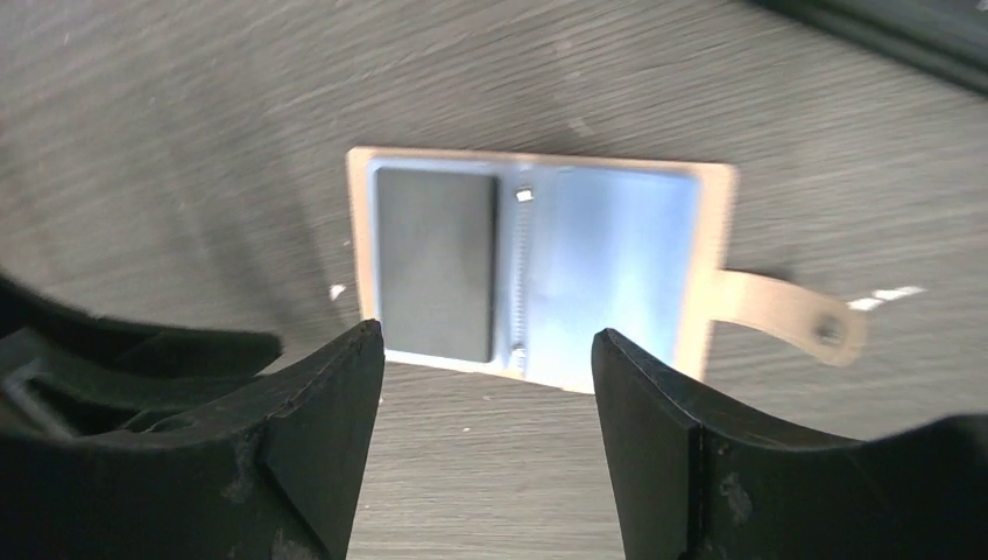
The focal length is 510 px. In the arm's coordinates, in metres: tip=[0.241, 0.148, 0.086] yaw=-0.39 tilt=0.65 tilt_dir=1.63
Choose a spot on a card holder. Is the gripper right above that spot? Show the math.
Card holder: at (526, 250)
Going straight down, the gripper lands at: (545, 269)
Error right in the picture ≈ -0.008 m
Error up in the picture ≈ 0.007 m
Picture right, in the arm's axes = (cos(yaw), sin(yaw)) = (cos(-0.39), sin(-0.39)) = (0.925, -0.380)
Picture up, in the arm's axes = (-sin(yaw), cos(yaw)) = (0.380, 0.925)
Move = error right × picture right + error up × picture up = -0.008 × (0.925, -0.380) + 0.007 × (0.380, 0.925) = (-0.005, 0.010) m
Target = tip + move = (0.241, 0.148) + (-0.005, 0.010) = (0.236, 0.158) m
Distance to move = √((-0.005)² + 0.010²) = 0.011 m
Lined up (within 0.02 m)? 0.011 < 0.02, so yes
